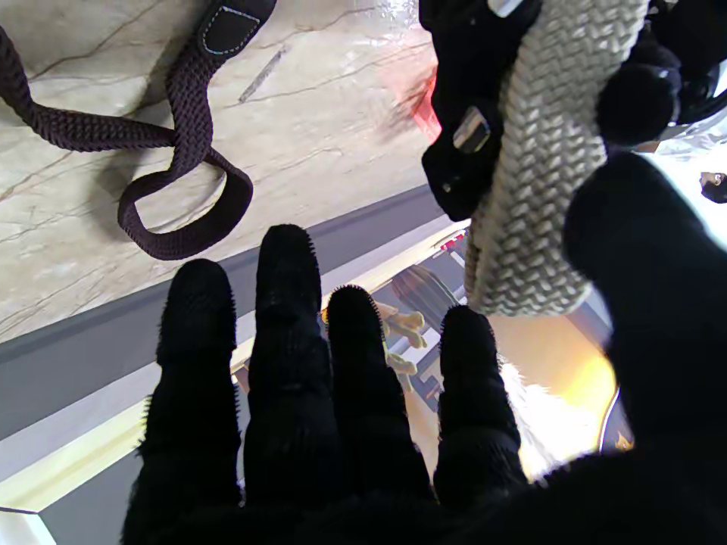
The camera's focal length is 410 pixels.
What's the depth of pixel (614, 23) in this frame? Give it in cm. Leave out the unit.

12.3

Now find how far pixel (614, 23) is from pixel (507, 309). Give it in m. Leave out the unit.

0.093

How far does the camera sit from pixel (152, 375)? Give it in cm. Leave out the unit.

43.5

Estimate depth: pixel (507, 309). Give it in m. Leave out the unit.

0.139

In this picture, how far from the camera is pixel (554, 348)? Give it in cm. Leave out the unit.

88.8

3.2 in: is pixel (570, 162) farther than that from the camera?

Yes.

